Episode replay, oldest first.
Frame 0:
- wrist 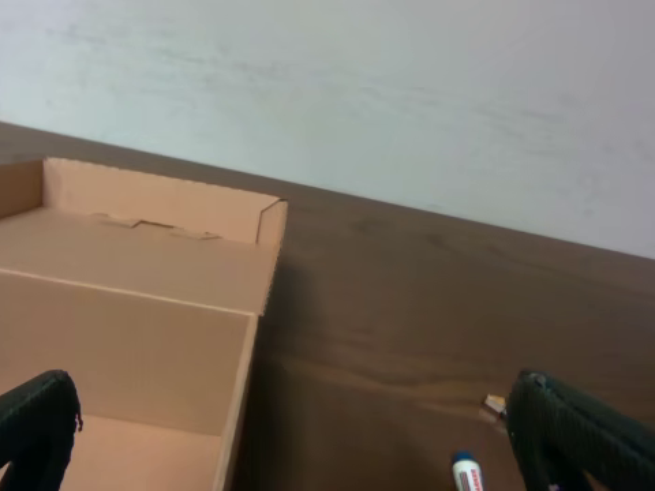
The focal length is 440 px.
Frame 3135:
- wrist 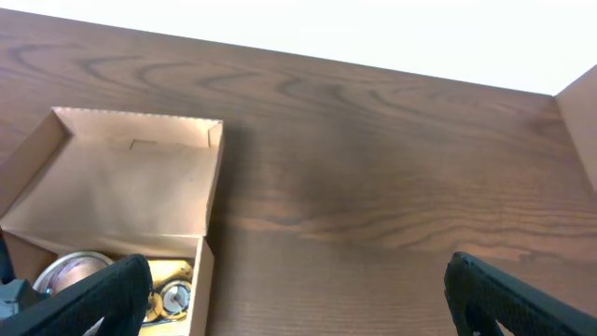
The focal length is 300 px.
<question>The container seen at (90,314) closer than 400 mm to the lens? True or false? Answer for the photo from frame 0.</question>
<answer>true</answer>
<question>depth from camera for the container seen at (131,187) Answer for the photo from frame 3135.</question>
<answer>about 331 mm</answer>
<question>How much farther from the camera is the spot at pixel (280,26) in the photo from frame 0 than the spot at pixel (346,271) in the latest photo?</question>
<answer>137 mm</answer>
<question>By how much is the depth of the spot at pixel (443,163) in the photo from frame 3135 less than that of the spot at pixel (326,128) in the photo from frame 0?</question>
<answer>89 mm</answer>
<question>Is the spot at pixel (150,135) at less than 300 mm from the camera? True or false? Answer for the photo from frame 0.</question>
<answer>false</answer>
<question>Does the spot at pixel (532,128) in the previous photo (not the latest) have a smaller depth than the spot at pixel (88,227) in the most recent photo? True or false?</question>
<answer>false</answer>
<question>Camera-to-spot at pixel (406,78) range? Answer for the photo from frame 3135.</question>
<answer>about 585 mm</answer>
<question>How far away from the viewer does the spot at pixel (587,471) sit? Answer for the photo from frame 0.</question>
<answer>about 75 mm</answer>
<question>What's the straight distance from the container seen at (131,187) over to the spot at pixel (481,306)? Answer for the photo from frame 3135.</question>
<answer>about 342 mm</answer>
